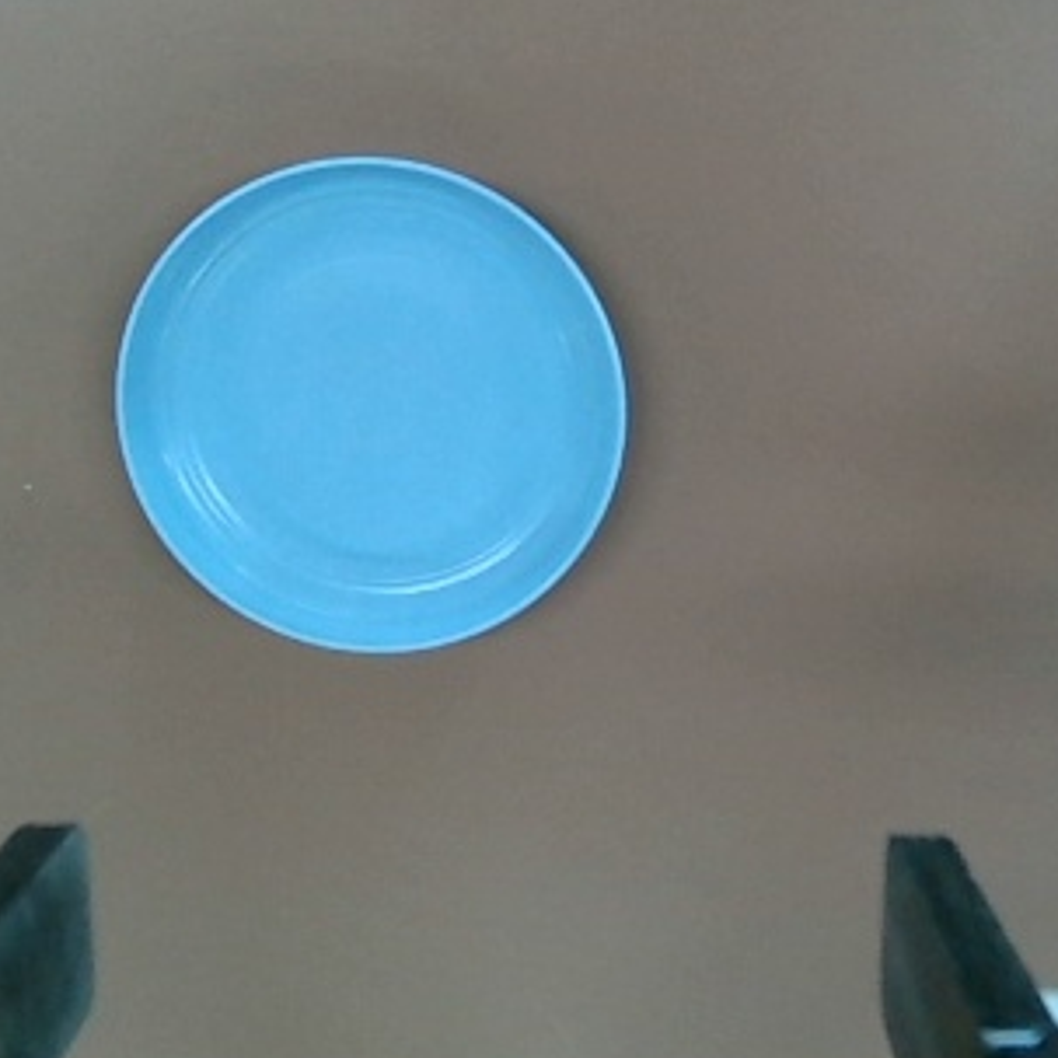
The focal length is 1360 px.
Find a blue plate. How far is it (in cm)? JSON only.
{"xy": [364, 385], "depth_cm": 54.4}
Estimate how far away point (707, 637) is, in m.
0.569
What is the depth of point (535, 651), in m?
0.571
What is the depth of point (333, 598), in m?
0.558
